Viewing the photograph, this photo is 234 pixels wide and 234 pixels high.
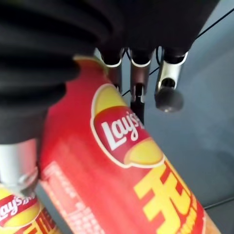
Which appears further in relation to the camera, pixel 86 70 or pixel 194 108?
pixel 194 108

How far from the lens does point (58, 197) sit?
8.0 cm

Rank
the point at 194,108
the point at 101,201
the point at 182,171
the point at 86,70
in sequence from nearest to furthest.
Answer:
the point at 101,201 < the point at 86,70 < the point at 194,108 < the point at 182,171

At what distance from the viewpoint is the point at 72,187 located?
7.7cm

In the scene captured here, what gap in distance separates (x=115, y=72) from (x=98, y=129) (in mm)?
64

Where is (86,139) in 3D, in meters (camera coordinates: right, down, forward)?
(-0.016, 0.011, 0.079)

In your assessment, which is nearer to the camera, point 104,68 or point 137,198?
point 137,198

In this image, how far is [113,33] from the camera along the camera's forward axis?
6.5cm

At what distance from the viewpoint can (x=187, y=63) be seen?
1.040 feet

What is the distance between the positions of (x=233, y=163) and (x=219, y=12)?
0.289 metres

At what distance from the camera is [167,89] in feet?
0.373

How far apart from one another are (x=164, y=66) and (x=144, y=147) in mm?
63

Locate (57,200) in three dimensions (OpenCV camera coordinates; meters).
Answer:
(-0.031, 0.044, 0.080)

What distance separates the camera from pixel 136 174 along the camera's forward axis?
7.6 centimetres

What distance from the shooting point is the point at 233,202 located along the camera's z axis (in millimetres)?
295

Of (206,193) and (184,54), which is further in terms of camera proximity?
(206,193)

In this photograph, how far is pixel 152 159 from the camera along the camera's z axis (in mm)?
83

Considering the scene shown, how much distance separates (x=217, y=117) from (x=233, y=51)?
122 millimetres

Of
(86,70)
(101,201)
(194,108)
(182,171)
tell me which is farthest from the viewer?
(182,171)

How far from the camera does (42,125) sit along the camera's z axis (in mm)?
67

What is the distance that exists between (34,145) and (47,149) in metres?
0.014

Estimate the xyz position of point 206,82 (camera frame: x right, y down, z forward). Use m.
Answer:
(0.180, -0.070, 0.304)

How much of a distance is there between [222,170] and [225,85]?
178mm
